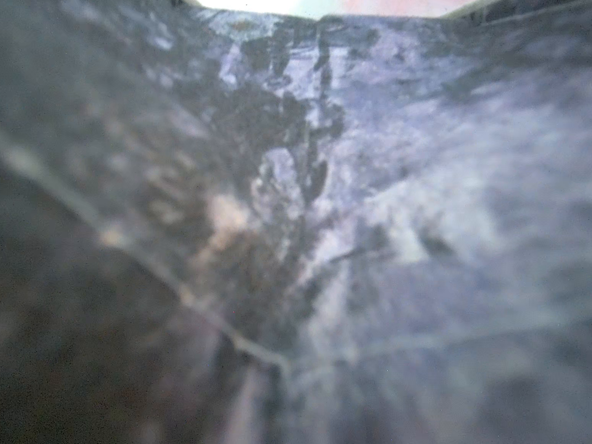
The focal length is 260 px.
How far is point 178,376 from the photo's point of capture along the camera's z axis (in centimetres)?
5.1

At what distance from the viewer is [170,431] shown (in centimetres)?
6.1

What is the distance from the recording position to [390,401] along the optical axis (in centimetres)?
6.9

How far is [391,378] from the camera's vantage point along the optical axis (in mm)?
52

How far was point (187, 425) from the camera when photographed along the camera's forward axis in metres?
0.07

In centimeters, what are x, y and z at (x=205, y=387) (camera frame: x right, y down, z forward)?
(-2.0, 3.4, 5.4)

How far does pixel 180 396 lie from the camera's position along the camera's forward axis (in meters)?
0.05

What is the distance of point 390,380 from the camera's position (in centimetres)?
5.2

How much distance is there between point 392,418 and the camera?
0.220ft

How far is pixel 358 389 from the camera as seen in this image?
5.4 centimetres
